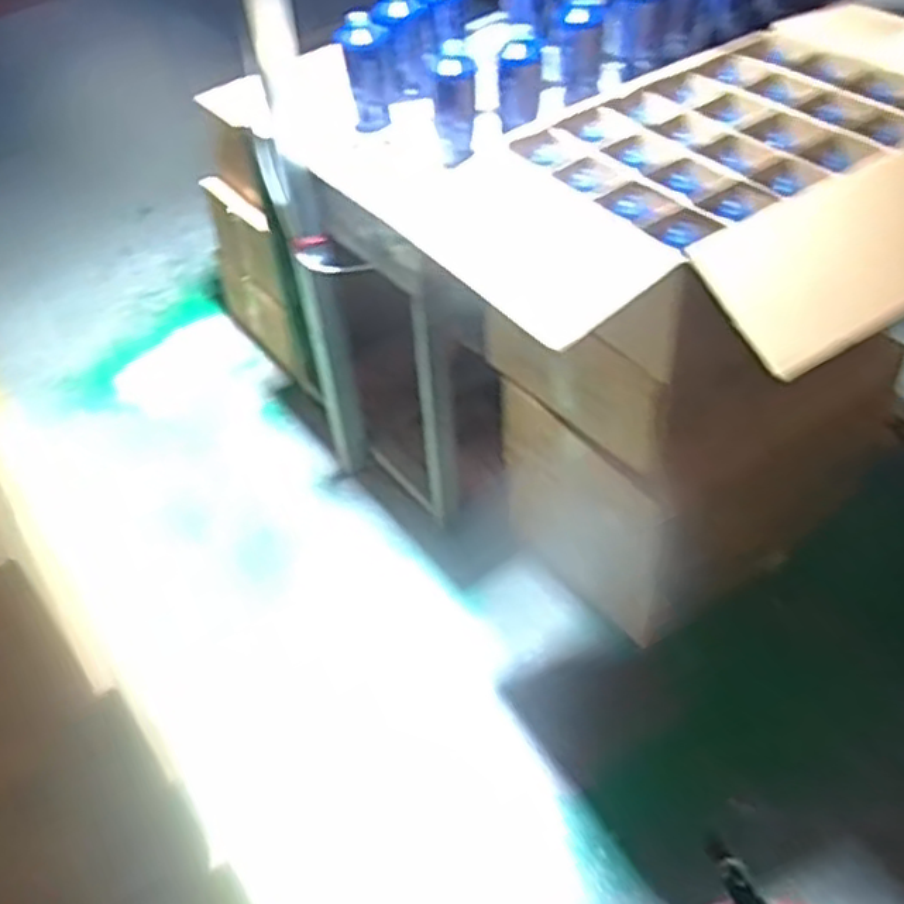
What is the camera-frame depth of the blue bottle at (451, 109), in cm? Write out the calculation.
Edges: (454, 38), (453, 165)
Real size across the line of sight ≈ 19.8 cm
Size in pixels = sqrt((454 - 453)^2 + (165 - 38)^2) = 127 px
Focal length ≈ 910 px
Distance from the camera = focal length * real size / size in pixels = 910 * 19.8 / 127 = 141.9 cm
